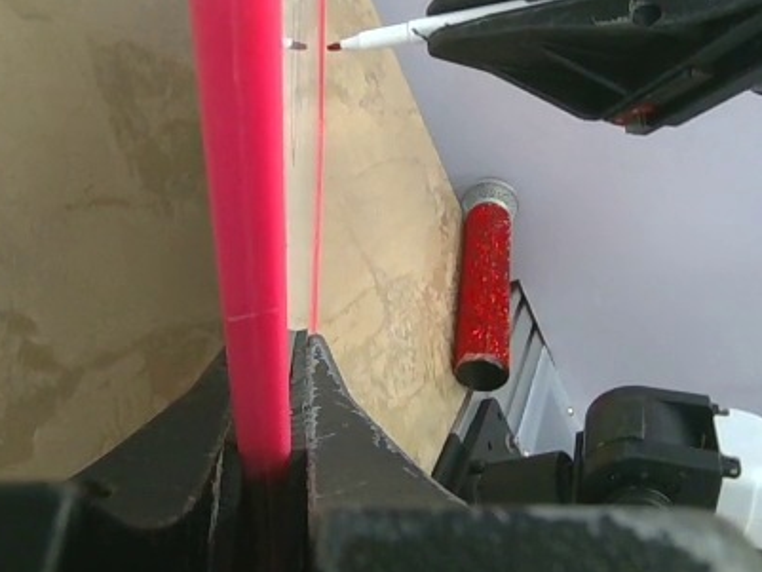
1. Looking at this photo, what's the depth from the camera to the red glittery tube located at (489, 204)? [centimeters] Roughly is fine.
66 centimeters.
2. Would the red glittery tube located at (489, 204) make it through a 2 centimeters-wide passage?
No.
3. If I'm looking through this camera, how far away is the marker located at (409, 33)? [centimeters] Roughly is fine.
29 centimeters.
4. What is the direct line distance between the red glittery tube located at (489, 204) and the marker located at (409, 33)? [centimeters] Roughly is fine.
39 centimeters.
